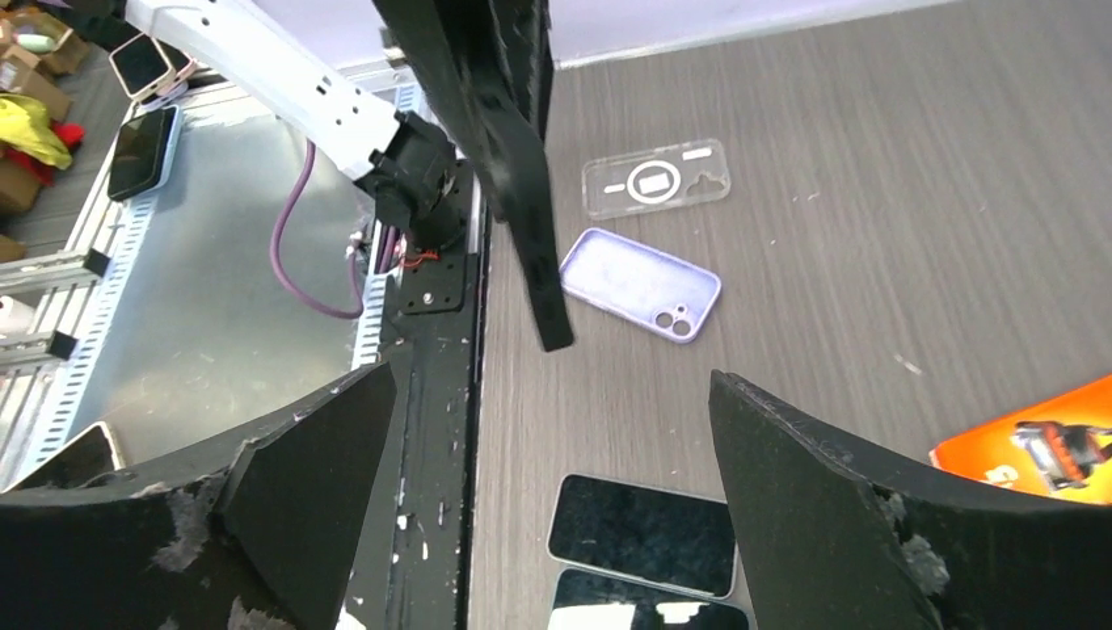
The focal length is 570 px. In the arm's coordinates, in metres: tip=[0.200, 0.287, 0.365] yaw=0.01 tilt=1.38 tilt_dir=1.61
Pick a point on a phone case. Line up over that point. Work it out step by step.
Phone case: at (619, 274)
Going straight down, the gripper lands at: (630, 543)
Gap right in the image ≈ 0.003 m
Gap up in the image ≈ 0.250 m
Image right, in the arm's axes = (cos(yaw), sin(yaw)) = (cos(0.01), sin(0.01)) = (1.000, 0.010)
Image up, in the arm's axes = (-sin(yaw), cos(yaw)) = (-0.010, 1.000)
Move = gap right * image right + gap up * image up = 0.003 * (1.000, 0.010) + 0.250 * (-0.010, 1.000) = (0.001, 0.250) m
Goal = tip + move = (0.200, 0.287) + (0.001, 0.250) = (0.201, 0.537) m
Distance to move = sqrt(0.001^2 + 0.250^2) = 0.250 m
Lined up before the move (within 0.02 m)? 0.250 >= 0.02, so no
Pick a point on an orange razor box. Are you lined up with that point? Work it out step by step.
Orange razor box: at (1040, 452)
Going straight down, the gripper lands at: (630, 543)
Gap right in the image ≈ 0.301 m
Gap up in the image ≈ 0.052 m
Image right, in the arm's axes = (cos(yaw), sin(yaw)) = (cos(0.01), sin(0.01)) = (1.000, 0.010)
Image up, in the arm's axes = (-sin(yaw), cos(yaw)) = (-0.010, 1.000)
Move = gap right * image right + gap up * image up = 0.301 * (1.000, 0.010) + 0.052 * (-0.010, 1.000) = (0.300, 0.055) m
Goal = tip + move = (0.200, 0.287) + (0.300, 0.055) = (0.500, 0.342) m
Distance to move = sqrt(0.300^2 + 0.055^2) = 0.305 m
Lined up (within 0.02 m)? 0.305 >= 0.02, so no
